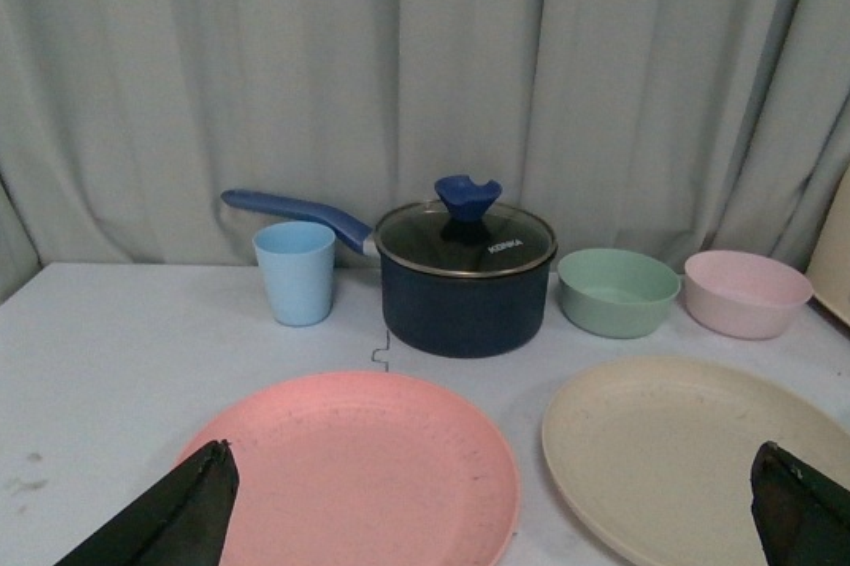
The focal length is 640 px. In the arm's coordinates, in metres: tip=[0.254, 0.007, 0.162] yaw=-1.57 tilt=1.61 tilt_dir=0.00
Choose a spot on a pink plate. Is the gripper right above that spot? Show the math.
Pink plate: at (354, 500)
Where the gripper would land: below the image
Error right in the image ≈ -0.045 m
Error up in the image ≈ 0.238 m
Image right, in the arm's axes = (cos(yaw), sin(yaw)) = (cos(-1.57), sin(-1.57)) = (0.001, -1.000)
Image up, in the arm's axes = (-sin(yaw), cos(yaw)) = (1.000, 0.001)
Move = error right × image right + error up × image up = -0.045 × (0.001, -1.000) + 0.238 × (1.000, 0.001) = (0.238, 0.045) m
Target = tip + move = (0.254, 0.007) + (0.238, 0.045) = (0.492, 0.052) m
Length of the move = √(0.238² + 0.045²) = 0.242 m
Lined up (within 0.02 m)? 0.242 ≥ 0.02, so no
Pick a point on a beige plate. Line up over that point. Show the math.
Beige plate: at (709, 470)
Where the gripper would land: below the image
Error right in the image ≈ 0.206 m
Error up in the image ≈ 0.264 m
Image right, in the arm's axes = (cos(yaw), sin(yaw)) = (cos(-1.57), sin(-1.57)) = (0.001, -1.000)
Image up, in the arm's axes = (-sin(yaw), cos(yaw)) = (1.000, 0.001)
Move = error right × image right + error up × image up = 0.206 × (0.001, -1.000) + 0.264 × (1.000, 0.001) = (0.264, -0.206) m
Target = tip + move = (0.254, 0.007) + (0.264, -0.206) = (0.518, -0.199) m
Length of the move = √(0.264² + (-0.206)²) = 0.335 m
Lined up already (within 0.02 m)? 0.335 ≥ 0.02, so no
